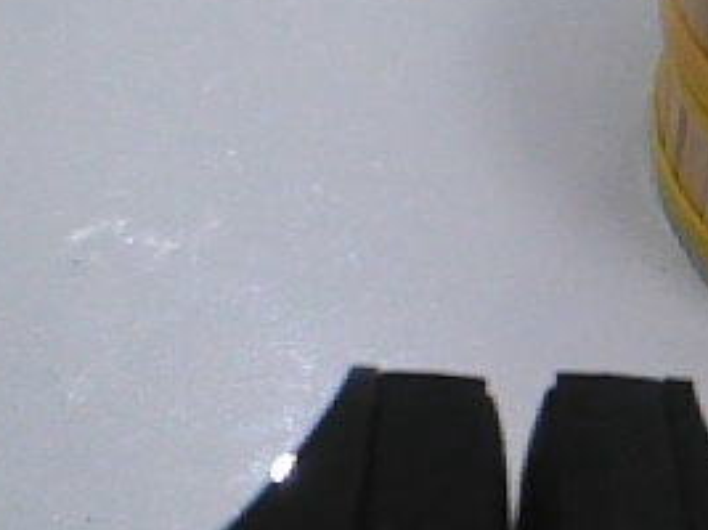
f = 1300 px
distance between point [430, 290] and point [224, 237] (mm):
74
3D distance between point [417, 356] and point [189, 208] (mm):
101
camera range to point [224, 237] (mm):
450
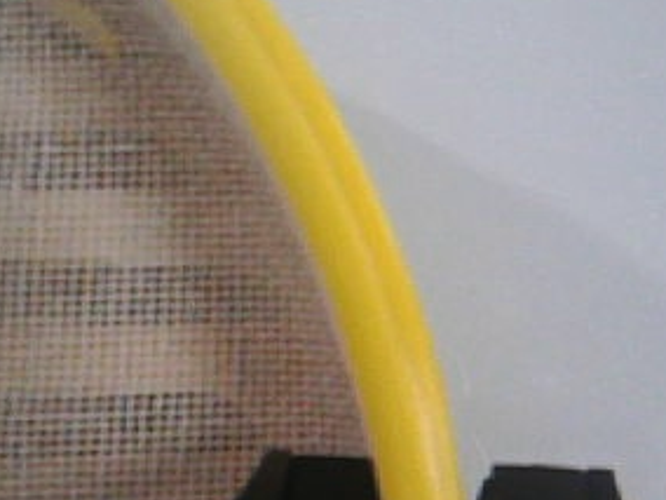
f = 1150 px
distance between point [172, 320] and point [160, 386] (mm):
9
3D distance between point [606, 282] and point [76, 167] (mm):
124
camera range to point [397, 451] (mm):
97
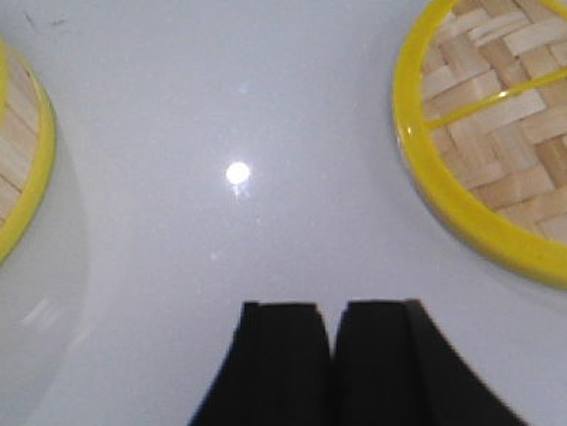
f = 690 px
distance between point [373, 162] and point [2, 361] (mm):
215
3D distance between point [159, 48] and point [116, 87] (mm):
36
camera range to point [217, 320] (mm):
354
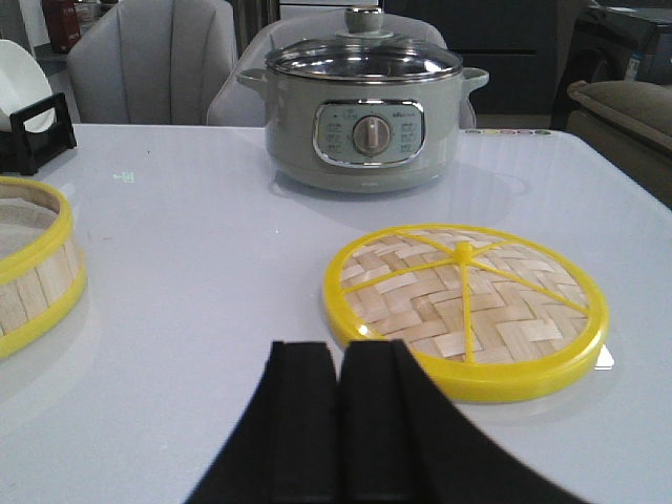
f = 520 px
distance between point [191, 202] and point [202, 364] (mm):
283
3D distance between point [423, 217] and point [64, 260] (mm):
354
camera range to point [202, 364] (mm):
363
